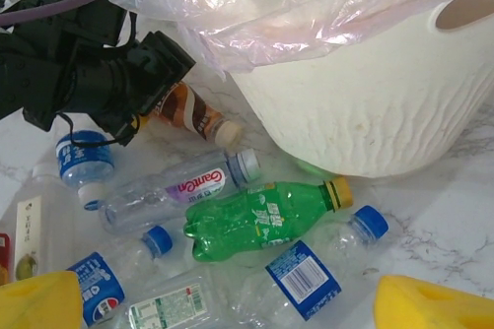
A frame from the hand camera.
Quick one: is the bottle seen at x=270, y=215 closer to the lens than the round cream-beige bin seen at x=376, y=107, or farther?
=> Farther
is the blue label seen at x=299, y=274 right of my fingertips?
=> Yes
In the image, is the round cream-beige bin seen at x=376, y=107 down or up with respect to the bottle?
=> Up
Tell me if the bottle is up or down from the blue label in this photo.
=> Up
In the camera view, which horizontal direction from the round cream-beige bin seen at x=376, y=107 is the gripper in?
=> Left
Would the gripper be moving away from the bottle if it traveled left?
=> Yes
